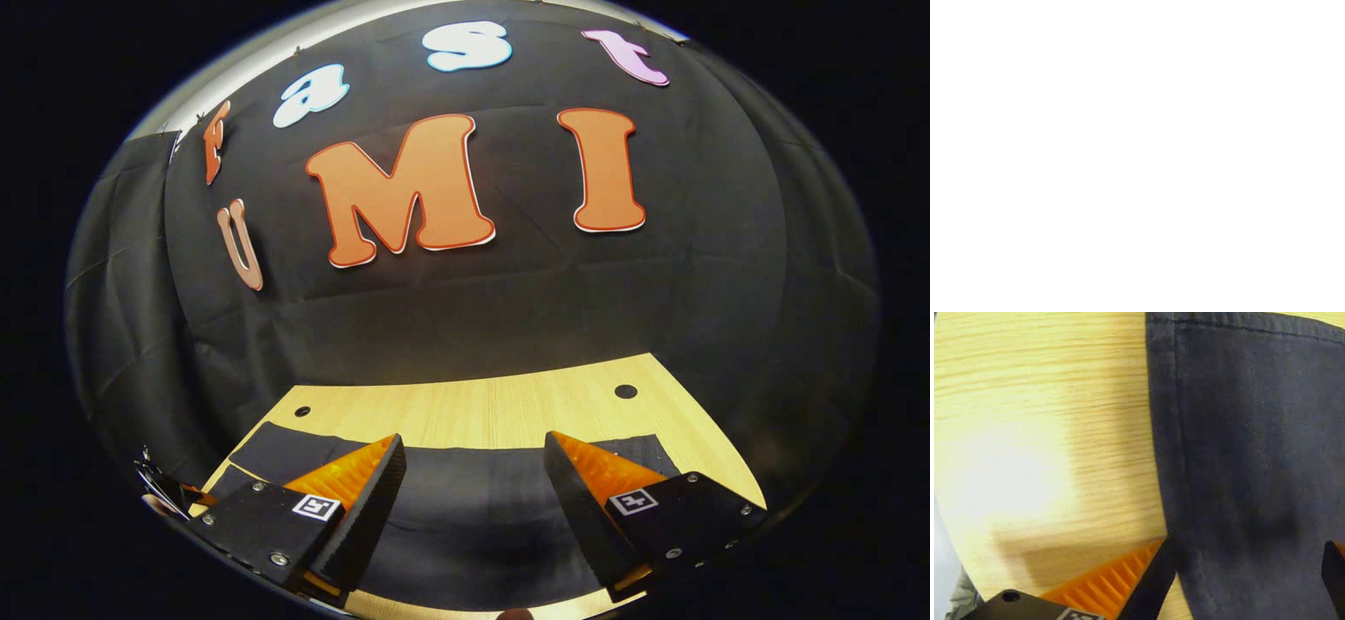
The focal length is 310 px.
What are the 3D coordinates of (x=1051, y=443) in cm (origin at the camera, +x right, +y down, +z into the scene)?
(-5.4, -1.3, 17.7)

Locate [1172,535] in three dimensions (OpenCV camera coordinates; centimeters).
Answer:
(1.8, 5.0, 18.7)

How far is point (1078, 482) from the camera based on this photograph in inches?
7.13

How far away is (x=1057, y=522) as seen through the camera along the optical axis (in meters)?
0.179

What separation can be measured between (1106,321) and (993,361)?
8.1 cm

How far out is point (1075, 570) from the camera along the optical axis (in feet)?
0.593

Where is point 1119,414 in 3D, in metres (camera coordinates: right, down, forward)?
(-0.013, -0.035, 0.184)

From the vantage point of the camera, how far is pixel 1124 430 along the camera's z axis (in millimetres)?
185

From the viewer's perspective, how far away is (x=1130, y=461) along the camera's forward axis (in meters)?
0.187

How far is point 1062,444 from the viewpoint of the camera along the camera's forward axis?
0.586 ft

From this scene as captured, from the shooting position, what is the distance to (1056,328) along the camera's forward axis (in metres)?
0.174

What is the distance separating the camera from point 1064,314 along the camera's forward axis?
175 mm

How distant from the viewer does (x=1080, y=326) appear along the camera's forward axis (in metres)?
0.178
